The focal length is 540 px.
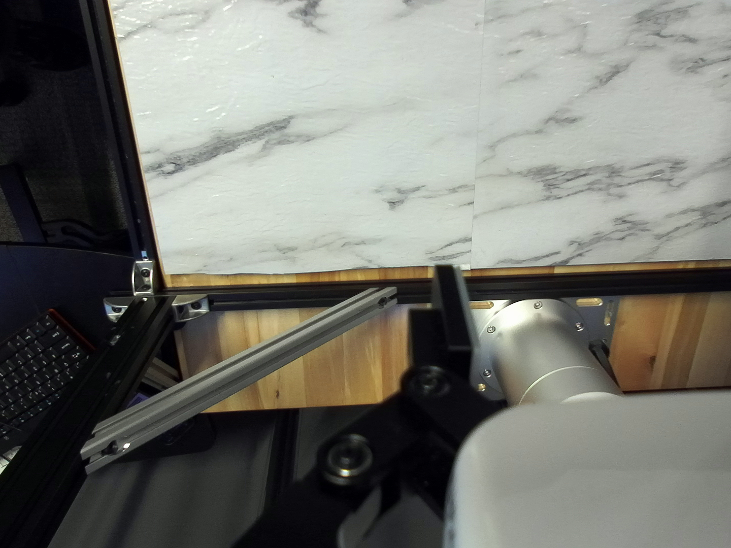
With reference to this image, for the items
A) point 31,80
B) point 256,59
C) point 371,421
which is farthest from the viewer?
point 31,80

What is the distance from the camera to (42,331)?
2.461ft

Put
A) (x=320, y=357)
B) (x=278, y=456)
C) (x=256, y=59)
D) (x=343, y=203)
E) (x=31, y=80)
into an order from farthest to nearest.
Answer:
(x=31, y=80), (x=278, y=456), (x=320, y=357), (x=343, y=203), (x=256, y=59)

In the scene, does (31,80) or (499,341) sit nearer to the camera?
(499,341)

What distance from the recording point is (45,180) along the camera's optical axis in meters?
1.372

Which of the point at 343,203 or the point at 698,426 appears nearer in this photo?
the point at 698,426

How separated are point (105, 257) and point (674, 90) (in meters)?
0.696

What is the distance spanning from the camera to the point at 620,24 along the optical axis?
0.455 meters

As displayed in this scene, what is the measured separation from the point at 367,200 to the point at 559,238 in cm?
19.8

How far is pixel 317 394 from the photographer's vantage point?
609mm

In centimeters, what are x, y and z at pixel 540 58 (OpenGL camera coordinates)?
(15.3, 18.9, -46.4)

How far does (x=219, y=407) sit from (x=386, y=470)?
55.9 centimetres

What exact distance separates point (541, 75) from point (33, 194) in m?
1.349

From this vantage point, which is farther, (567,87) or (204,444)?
(204,444)

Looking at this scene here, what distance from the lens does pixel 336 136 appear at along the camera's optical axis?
0.486 m

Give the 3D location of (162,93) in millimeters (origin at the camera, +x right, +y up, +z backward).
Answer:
(-174, 155, -468)

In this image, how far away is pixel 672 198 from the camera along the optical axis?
1.717 ft

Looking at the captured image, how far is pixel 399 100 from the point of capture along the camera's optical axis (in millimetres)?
474

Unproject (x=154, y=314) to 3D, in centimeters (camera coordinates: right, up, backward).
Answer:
(-19.4, -3.7, -50.2)

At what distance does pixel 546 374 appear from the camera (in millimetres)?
457

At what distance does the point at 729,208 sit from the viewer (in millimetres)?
531
